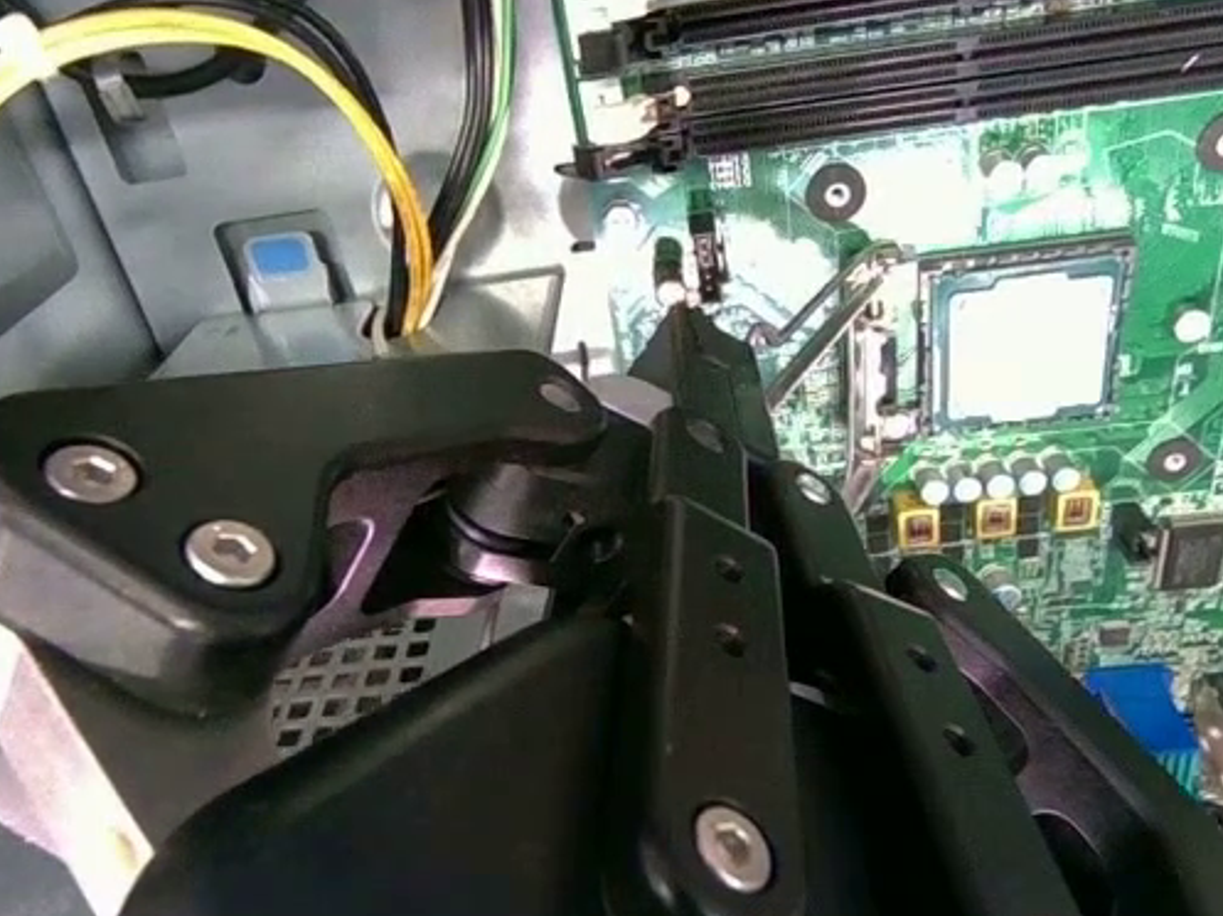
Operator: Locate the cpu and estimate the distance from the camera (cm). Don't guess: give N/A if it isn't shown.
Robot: (1029,333), 20 cm
